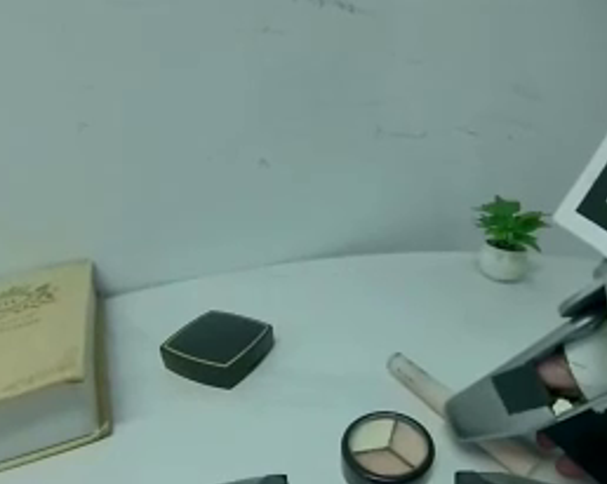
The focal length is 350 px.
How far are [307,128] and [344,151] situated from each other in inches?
2.32

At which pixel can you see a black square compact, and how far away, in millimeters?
(217, 346), 253 millimeters

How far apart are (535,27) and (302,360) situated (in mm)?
693

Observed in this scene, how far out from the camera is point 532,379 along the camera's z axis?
10.9 cm

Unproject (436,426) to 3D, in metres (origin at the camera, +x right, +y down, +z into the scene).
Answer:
(0.079, 0.113, 0.186)

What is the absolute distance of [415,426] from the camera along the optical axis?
0.549 feet

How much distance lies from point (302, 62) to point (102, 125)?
220mm

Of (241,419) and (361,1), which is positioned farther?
(361,1)

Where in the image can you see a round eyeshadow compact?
(391,452)

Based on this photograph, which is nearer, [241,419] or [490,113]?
[241,419]

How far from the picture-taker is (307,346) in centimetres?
28.0

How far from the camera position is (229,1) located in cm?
35.3

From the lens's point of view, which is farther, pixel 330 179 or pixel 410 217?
pixel 410 217

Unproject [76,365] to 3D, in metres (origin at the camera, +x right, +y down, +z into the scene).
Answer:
(-0.133, 0.065, 0.185)

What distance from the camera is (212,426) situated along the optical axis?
0.657ft

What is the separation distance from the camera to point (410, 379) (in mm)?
225

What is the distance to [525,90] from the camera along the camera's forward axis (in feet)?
1.834

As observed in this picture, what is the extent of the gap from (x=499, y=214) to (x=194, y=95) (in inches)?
14.36

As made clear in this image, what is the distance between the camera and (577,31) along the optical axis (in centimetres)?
57.8
